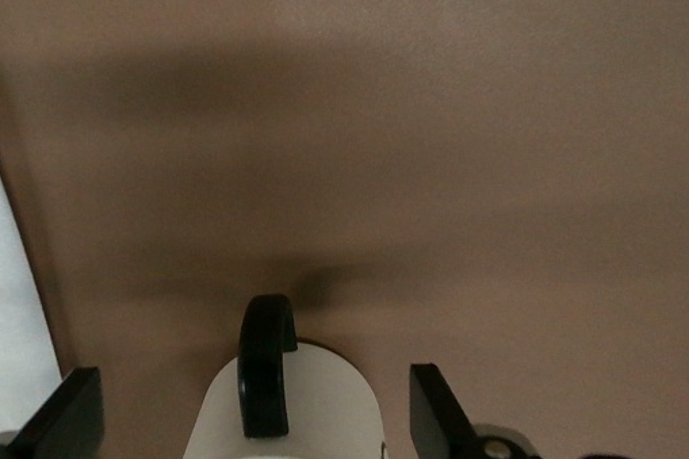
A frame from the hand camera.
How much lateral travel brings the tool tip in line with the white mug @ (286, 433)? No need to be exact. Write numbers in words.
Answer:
one centimetre right
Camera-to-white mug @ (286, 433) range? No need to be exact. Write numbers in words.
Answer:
nineteen centimetres
